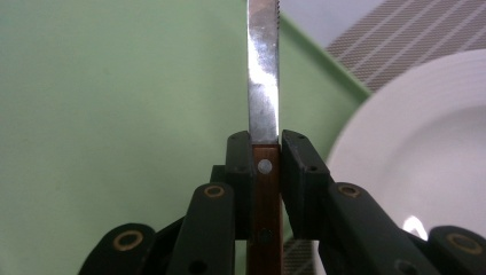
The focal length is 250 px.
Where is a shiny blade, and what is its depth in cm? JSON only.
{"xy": [261, 14], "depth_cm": 9.3}
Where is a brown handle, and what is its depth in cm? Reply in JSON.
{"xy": [264, 248], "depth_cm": 8.6}
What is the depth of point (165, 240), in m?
0.062
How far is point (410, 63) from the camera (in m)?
0.176
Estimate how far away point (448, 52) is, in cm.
17.6
